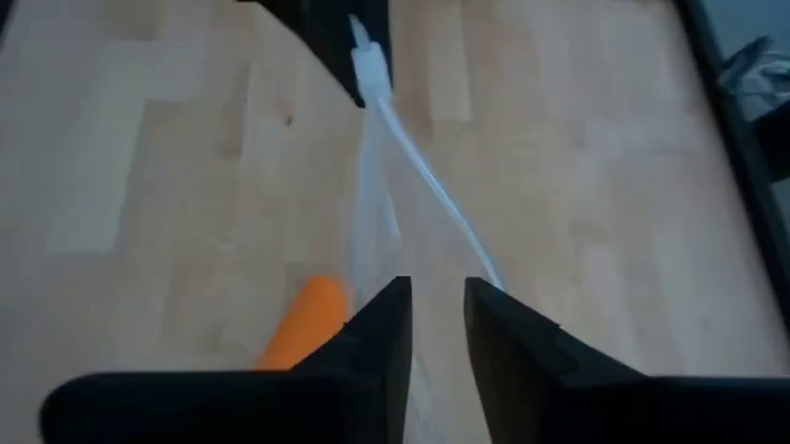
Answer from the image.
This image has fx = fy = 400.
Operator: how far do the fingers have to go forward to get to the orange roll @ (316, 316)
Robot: 0.166m
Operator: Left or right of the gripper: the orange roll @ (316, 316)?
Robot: Left
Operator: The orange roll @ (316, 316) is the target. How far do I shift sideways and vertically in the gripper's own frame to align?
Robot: Left by 0.074m / down by 0.118m
